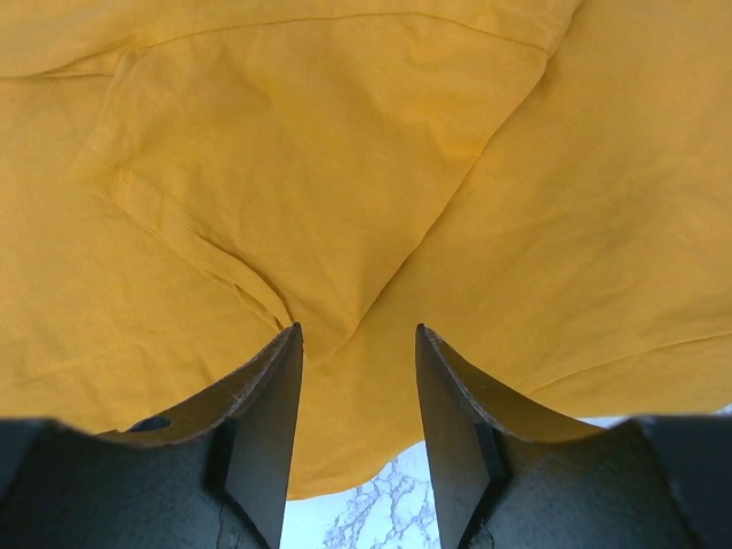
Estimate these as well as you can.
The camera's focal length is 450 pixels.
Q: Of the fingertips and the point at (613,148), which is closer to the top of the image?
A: the point at (613,148)
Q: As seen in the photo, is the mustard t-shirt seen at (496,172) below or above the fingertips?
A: above
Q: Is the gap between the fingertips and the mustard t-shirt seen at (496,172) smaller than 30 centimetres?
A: yes
